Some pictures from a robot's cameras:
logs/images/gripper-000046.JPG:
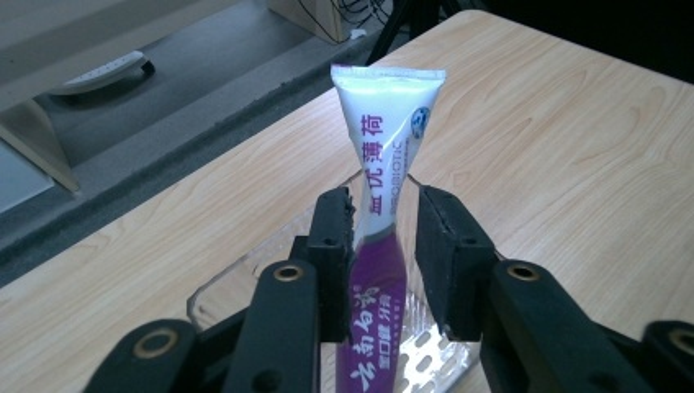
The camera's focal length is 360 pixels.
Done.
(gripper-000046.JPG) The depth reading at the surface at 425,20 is 130 cm.
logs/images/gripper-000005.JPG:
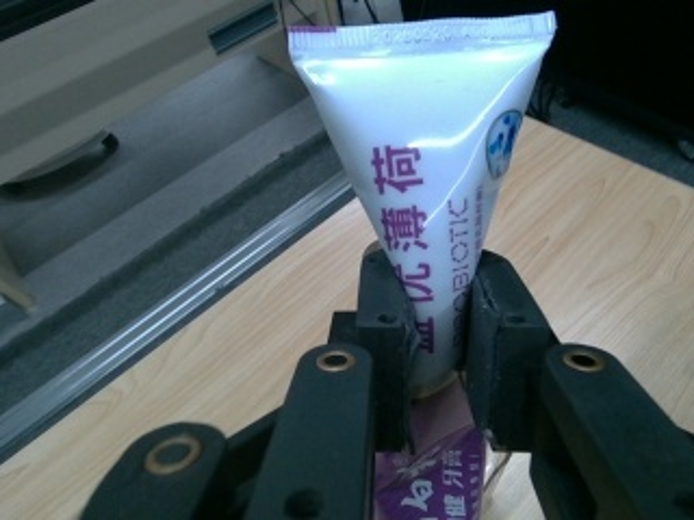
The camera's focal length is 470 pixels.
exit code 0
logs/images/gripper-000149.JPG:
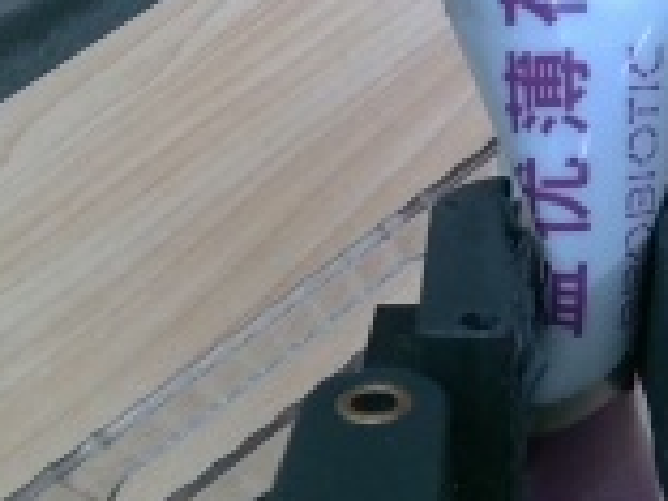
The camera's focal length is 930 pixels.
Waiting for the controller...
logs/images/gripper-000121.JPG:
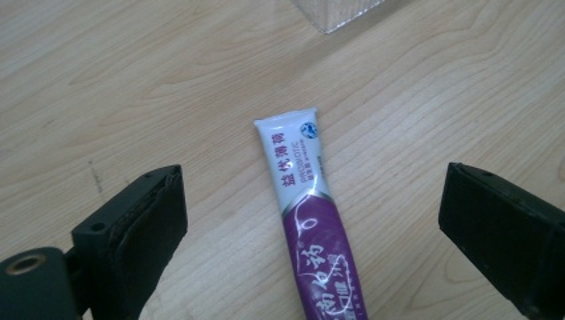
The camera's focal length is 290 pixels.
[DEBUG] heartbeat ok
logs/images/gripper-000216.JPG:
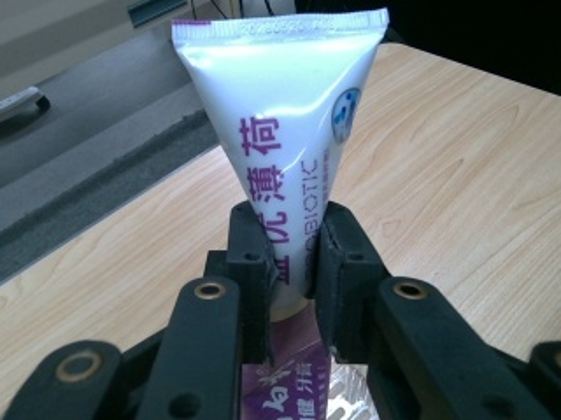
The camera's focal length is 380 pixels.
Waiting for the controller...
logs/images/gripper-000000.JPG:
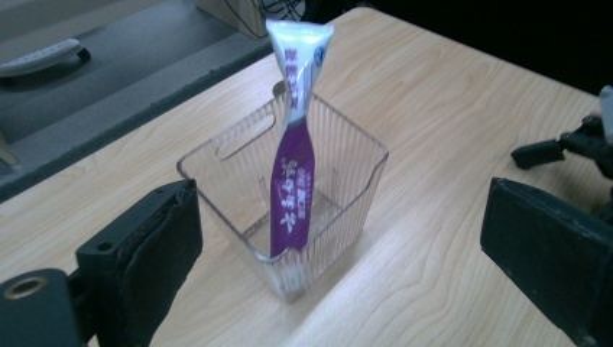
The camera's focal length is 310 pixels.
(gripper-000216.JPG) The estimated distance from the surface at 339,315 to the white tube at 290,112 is 4 cm.
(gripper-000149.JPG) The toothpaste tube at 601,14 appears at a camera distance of 7 cm.
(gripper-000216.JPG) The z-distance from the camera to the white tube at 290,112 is 7 cm.
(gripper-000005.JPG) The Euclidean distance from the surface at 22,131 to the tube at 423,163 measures 135 cm.
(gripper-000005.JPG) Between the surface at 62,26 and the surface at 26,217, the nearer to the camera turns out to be the surface at 62,26.
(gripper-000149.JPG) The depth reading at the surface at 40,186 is 30 cm.
